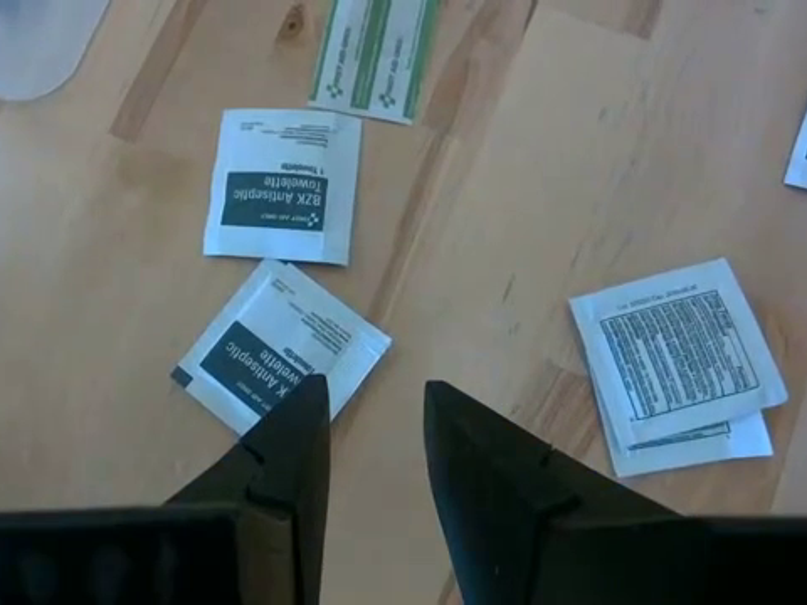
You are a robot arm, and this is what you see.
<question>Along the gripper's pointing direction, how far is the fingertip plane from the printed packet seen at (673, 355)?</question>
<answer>6.8 cm</answer>
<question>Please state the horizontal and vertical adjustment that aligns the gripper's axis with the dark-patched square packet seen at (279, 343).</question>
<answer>left by 2.9 cm, down by 2.1 cm</answer>
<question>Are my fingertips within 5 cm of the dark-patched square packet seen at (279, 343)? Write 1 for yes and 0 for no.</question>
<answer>0</answer>
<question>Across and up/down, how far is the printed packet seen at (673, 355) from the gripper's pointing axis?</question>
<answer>right by 10.3 cm, down by 2.1 cm</answer>
